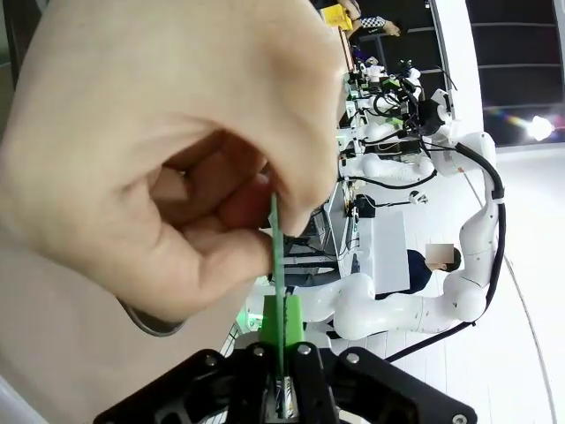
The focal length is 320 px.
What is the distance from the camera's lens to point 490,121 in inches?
171.30

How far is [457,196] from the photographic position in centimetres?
396.7

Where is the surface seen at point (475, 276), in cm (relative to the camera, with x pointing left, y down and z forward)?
(-51.7, 16.2, 73.9)

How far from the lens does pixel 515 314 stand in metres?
2.244

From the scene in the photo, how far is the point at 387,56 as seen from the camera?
14.709ft

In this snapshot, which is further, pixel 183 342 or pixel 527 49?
pixel 527 49

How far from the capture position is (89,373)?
32.0cm

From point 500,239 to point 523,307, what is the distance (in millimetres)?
2400

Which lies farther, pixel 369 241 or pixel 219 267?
pixel 369 241

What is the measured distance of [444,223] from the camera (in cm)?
365.3

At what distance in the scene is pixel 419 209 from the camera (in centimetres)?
403.2

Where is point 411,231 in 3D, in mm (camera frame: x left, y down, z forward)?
(-1610, 191, 3754)

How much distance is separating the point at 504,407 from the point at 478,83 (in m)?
4.561

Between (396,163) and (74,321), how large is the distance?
5.538 ft

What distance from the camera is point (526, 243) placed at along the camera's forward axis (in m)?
2.844

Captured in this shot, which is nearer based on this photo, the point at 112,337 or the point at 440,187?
the point at 112,337

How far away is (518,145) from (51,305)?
19.945 ft
